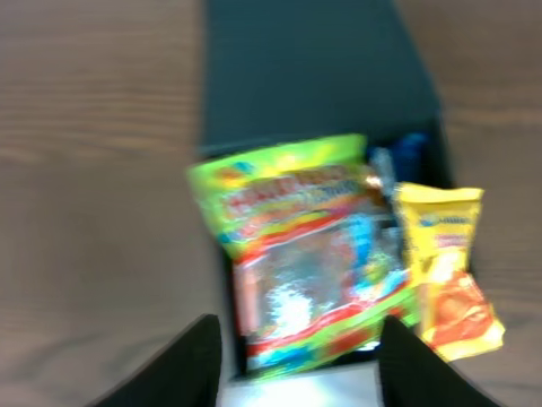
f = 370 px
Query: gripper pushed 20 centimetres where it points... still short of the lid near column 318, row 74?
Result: Yes
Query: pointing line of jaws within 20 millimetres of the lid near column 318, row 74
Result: No
